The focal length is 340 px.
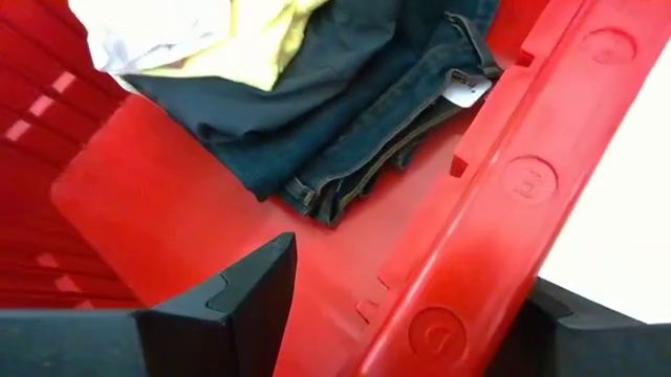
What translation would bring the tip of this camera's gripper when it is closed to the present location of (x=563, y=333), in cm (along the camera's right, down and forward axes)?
(2.7, 0.4, -5.4)

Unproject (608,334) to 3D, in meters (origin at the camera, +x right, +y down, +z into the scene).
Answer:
(0.038, 0.020, 0.047)

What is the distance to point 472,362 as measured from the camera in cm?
6.3

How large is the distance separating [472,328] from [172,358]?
2.02 inches

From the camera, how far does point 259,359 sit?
0.072 meters

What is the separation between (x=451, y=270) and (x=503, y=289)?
10mm

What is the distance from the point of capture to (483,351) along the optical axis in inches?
2.47

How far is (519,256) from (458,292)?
1.4 cm

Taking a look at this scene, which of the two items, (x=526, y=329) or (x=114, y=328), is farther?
(x=526, y=329)

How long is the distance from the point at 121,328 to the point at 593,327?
0.064 meters

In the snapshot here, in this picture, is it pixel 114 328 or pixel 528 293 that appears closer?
pixel 114 328

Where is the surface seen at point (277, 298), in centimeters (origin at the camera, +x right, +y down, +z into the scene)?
(-1.5, 2.6, 8.3)

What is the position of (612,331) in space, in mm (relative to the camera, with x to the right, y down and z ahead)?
(38, 19, 47)

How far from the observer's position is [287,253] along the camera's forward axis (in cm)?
9.2

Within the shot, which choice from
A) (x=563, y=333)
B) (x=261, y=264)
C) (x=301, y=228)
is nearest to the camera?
(x=563, y=333)

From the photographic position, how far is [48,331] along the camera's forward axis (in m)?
0.035

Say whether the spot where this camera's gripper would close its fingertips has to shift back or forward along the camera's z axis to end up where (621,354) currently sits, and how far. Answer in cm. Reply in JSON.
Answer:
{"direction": "back", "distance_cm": 6.4}

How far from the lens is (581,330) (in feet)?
0.171

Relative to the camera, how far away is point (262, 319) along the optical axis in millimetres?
73

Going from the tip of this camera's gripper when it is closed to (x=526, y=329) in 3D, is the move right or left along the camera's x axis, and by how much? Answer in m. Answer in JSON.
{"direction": "right", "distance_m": 0.026}

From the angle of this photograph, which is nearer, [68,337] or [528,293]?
[68,337]

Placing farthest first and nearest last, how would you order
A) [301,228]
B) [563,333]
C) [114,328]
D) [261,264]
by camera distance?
[301,228] > [261,264] > [563,333] > [114,328]

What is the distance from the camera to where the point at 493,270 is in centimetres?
6.6

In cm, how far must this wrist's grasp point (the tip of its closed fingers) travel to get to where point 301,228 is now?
10.6

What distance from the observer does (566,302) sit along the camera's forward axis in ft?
0.208
